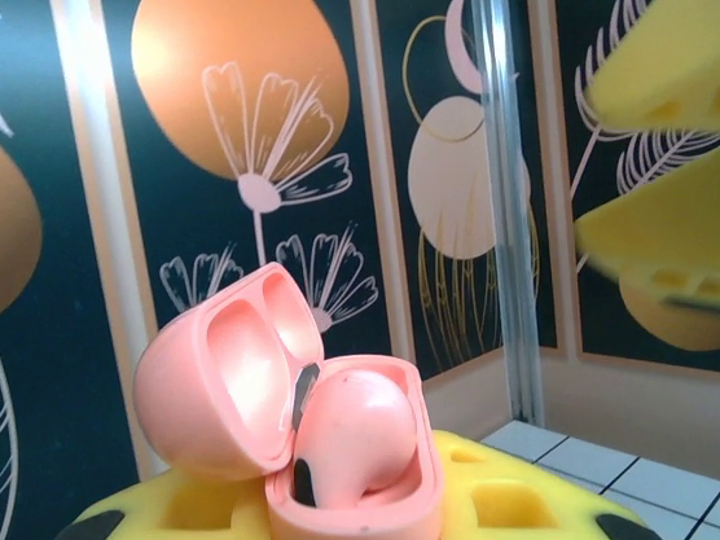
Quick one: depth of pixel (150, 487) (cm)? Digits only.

7.0

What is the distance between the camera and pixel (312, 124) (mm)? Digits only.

624

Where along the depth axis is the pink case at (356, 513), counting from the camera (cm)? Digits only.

5.5

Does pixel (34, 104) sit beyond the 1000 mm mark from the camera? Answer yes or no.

No

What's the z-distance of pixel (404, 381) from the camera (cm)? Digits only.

9.1

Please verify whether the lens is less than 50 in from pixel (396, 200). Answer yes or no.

Yes

